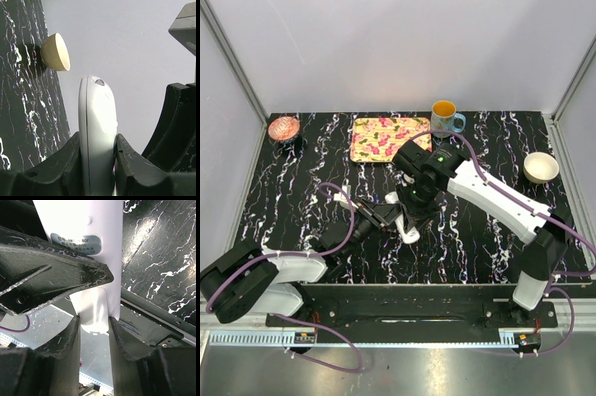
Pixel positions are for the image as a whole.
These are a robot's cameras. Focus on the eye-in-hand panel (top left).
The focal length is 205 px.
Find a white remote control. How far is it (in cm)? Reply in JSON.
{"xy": [96, 115], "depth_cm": 9.9}
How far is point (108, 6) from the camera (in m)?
0.77
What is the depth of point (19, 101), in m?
0.42
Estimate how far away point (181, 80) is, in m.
0.73
